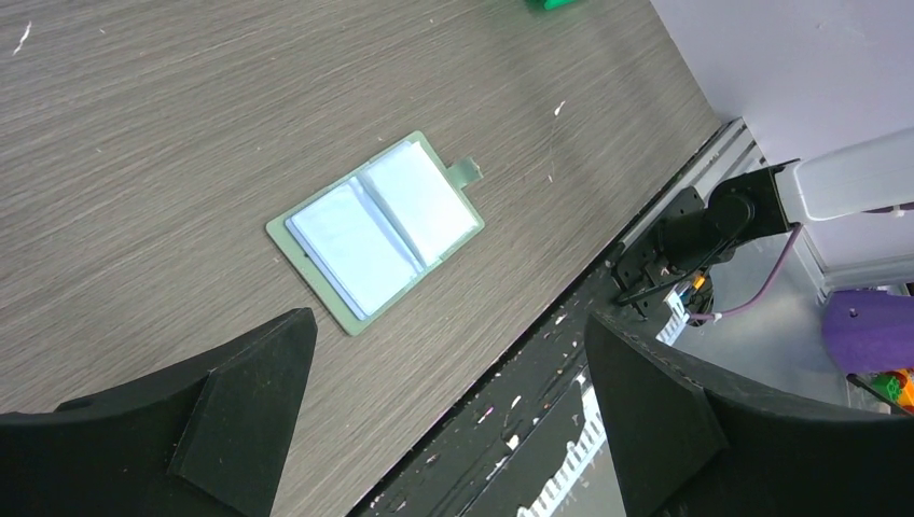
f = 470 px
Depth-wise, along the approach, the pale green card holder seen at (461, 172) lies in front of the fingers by 247 mm.
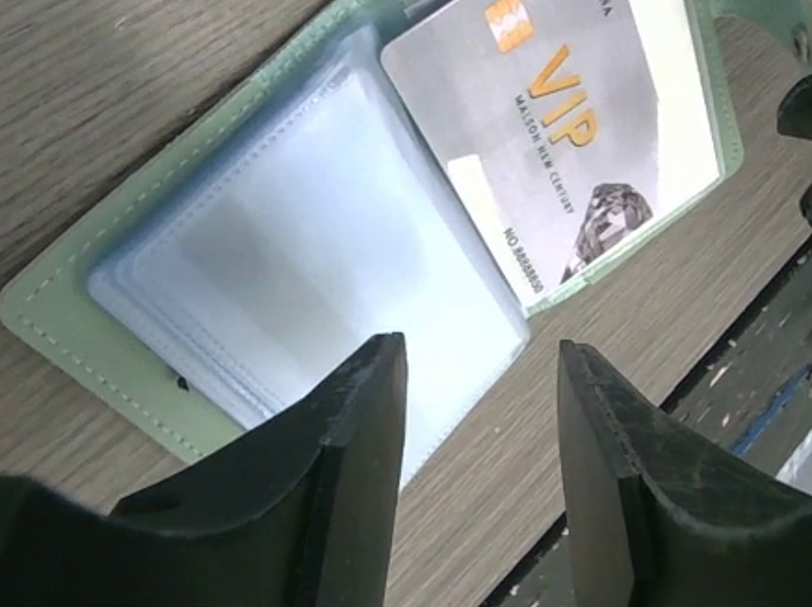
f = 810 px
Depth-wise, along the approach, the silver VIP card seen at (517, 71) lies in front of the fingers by 55 mm.
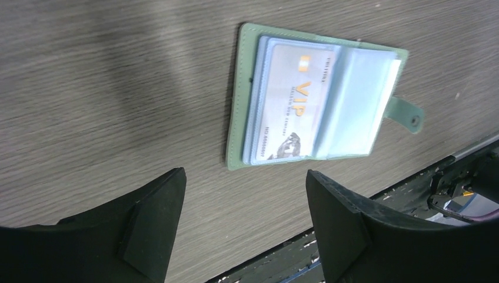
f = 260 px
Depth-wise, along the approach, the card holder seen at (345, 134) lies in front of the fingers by 69 mm.
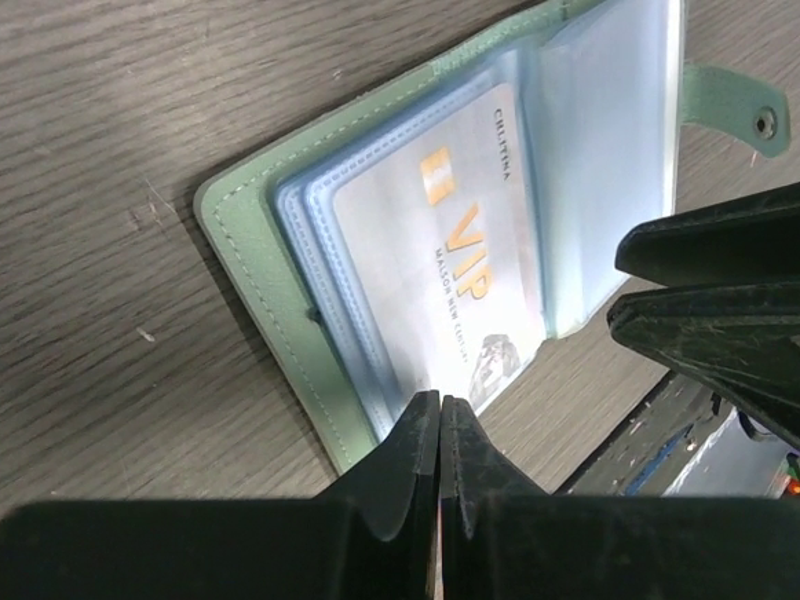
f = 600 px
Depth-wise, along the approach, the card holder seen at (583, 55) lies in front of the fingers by 62 mm.
